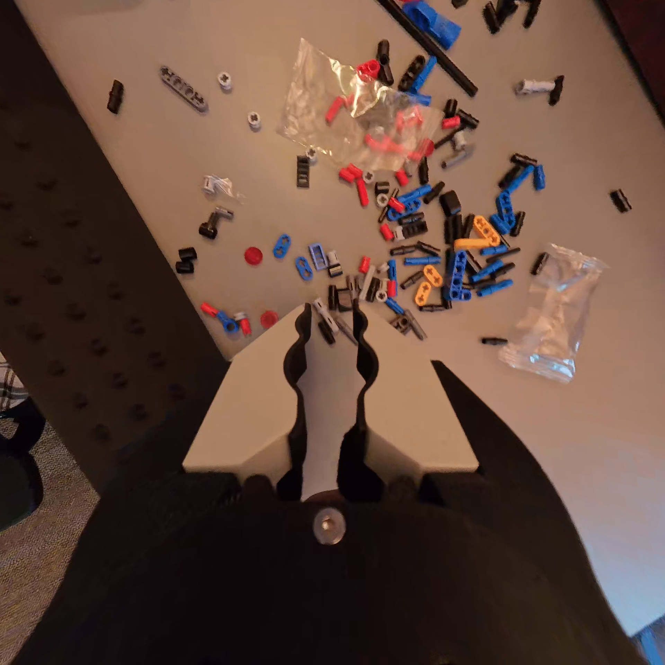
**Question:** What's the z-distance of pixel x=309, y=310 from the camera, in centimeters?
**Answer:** 13.1 centimeters

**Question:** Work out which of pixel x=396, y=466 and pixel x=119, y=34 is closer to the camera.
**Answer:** pixel x=396, y=466

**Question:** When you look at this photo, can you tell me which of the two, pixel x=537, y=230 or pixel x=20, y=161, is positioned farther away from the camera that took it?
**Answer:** pixel x=537, y=230

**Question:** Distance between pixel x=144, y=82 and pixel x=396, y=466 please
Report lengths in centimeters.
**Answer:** 24.1 centimeters

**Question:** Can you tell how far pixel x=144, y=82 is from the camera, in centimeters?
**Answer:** 16.5 centimeters

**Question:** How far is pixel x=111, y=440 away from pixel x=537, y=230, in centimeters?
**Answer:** 30.1 centimeters

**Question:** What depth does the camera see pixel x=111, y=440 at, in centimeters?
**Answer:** 15.8 centimeters

